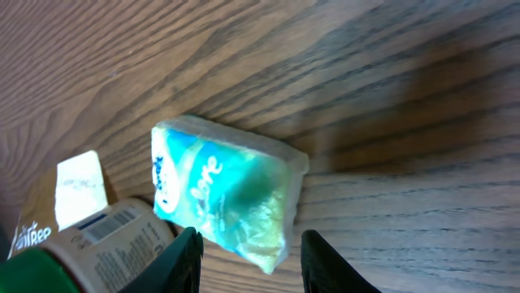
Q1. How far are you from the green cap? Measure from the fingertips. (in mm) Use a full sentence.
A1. From the fingertips, the distance to the green cap comes to 114 millimetres.

